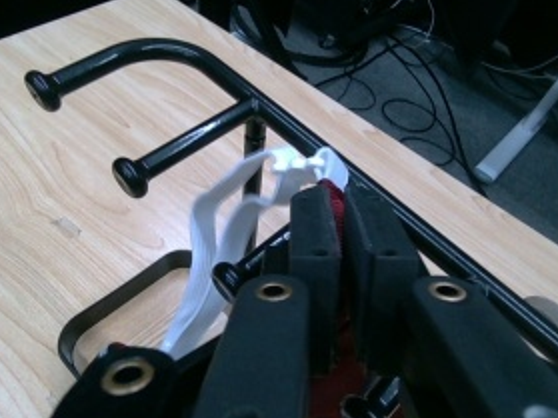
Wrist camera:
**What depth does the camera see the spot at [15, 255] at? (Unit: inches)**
I'd say 12.1 inches.

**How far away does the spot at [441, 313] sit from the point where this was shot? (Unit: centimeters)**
Around 6.3 centimeters.

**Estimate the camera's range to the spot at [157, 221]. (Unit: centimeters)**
The spot at [157, 221] sits about 33.8 centimeters away.

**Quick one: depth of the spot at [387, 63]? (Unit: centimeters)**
167.3 centimeters.

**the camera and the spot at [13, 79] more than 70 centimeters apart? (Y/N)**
N

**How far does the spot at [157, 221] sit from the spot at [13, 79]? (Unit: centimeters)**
21.2 centimeters

